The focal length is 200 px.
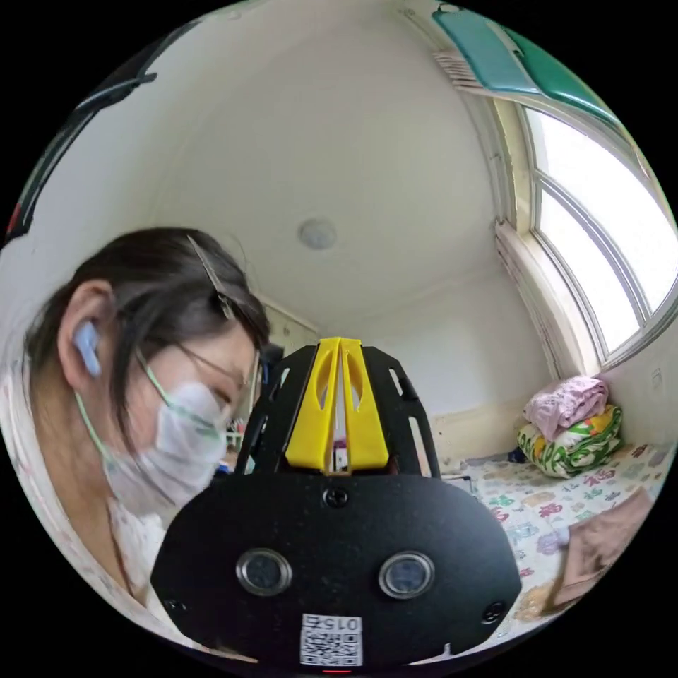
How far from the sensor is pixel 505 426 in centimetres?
263.1
